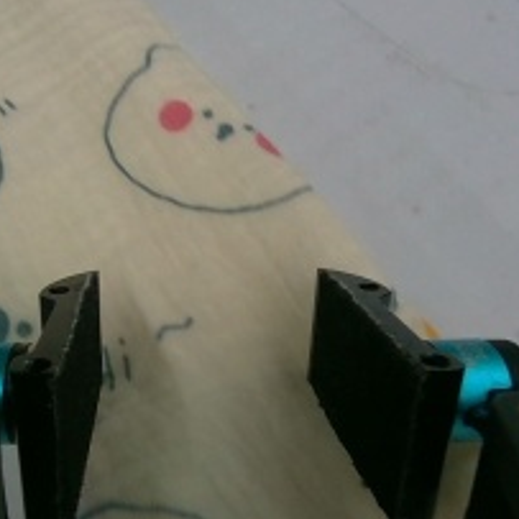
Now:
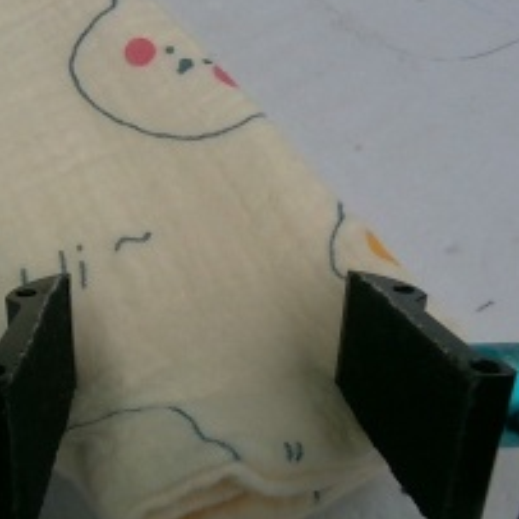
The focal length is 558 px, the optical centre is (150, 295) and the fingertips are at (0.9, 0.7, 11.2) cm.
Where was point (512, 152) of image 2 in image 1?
out of view
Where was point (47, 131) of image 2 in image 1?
[85, 211]
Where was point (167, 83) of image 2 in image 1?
[205, 150]
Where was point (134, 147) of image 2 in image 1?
[172, 221]
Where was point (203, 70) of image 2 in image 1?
[244, 137]
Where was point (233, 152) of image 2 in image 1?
[274, 233]
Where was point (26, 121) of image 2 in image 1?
[65, 201]
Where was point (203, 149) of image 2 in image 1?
[244, 223]
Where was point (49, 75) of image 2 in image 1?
[85, 147]
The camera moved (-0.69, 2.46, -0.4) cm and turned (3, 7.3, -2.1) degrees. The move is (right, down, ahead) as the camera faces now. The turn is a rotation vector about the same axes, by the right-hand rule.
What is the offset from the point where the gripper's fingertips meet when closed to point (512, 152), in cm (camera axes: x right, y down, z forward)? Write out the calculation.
Same point in image 1: out of view, so can't triangulate
Depth by eye ≈ 13.8 cm
Right of the camera ≈ 9.1 cm
Down from the camera ≈ -3.6 cm
Offset = (right, down, depth) − fingertips = (9.1, -3.6, 13.8) − (0.9, 0.7, 11.2) = (8.2, -4.3, 2.6) cm
If I closed now, would that point be between the fingertips? no
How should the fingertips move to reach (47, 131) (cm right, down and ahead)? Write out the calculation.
Same point in image 1: (85, 211)
Lens distortion: small
Without the rotation = (85, 211) rotated by (-3, -7.3, 2.1) degrees = (15, 235)
Parallax in y = 235 − 131 = 104 px
Pixels from centre = 235 − 295 = -60 px
Depth = (focal length × move down − pixels from centre × move ahead) ÷ parallax = (558 × 2.46 − (-60) × (-0.4)) ÷ 104 = (1372.68 − 24) ÷ 104 = 1348.68 ÷ 104 = 13.0 cm
Right of the camera = (x − centre x) × depth ÷ focal length = (47 − 150) × 13.0 ÷ 558 = -2.4 cm
Down from the camera = (y − centre y) × depth ÷ focal length = (131 − 295) × 13.0 ÷ 558 = -3.8 cm
Offset = (right, down, depth) − fingertips = (-2.4, -3.8, 13.0) − (0.9, 0.7, 11.2) = (-3.3, -4.5, 1.8) cm
If I closed now, would that point be between the fingertips? no
